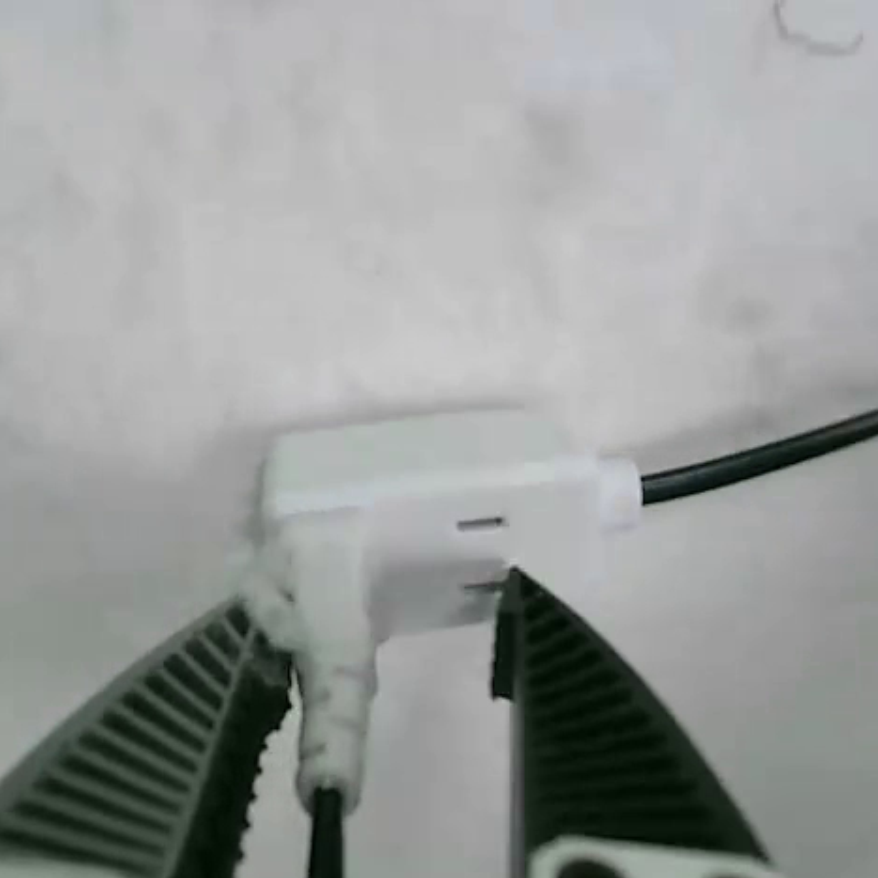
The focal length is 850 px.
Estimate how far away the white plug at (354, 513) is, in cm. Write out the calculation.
Real size ~ 4.0 cm
Edge pixels: (282, 437), (459, 624)
Size in the image = sqrt((459 - 282)**2 + (624 - 437)**2) = 257 px
Distance = focal length * real size / size in the image = 850 * 4.0 / 257 = 13.2 cm
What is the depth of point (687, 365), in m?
0.131
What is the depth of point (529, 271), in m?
0.125
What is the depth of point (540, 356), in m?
0.130
